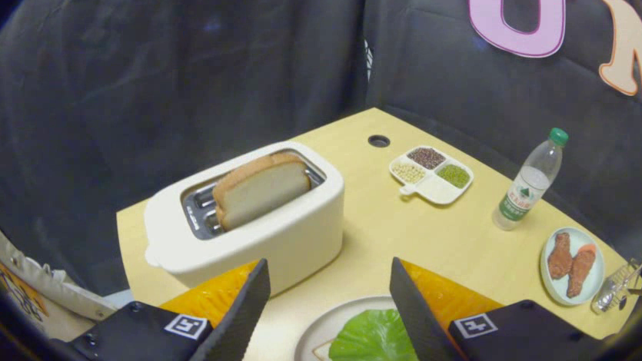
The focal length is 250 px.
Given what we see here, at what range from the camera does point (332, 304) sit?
29.9 cm

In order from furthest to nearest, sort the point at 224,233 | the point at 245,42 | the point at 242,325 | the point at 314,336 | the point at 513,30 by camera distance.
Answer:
the point at 245,42 → the point at 513,30 → the point at 314,336 → the point at 224,233 → the point at 242,325

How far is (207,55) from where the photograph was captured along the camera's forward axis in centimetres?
51.8

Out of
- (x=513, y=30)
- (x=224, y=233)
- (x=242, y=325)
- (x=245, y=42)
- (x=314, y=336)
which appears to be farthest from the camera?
(x=245, y=42)

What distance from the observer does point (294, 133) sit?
0.800m

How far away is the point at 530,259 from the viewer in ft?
1.018

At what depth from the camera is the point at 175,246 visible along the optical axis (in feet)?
0.585

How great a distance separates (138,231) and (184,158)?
1.166 ft

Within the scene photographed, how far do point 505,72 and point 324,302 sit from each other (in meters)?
0.679

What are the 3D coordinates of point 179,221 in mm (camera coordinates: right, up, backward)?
(-127, -43, -198)

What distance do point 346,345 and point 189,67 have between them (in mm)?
708

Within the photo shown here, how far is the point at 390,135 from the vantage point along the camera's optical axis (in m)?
0.616

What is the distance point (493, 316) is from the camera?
2.39 inches

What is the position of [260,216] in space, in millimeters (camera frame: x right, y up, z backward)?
(-55, -38, -222)

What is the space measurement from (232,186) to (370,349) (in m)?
0.248

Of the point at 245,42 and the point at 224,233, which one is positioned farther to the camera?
the point at 245,42

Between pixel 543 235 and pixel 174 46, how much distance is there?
0.951 meters

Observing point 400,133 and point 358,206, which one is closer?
point 358,206

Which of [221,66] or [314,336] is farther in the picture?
[221,66]

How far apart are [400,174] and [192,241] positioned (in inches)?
15.56

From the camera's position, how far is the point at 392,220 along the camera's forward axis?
16.09 inches

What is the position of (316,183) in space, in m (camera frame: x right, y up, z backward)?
(-0.005, -0.004, -0.262)

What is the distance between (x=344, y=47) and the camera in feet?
2.128
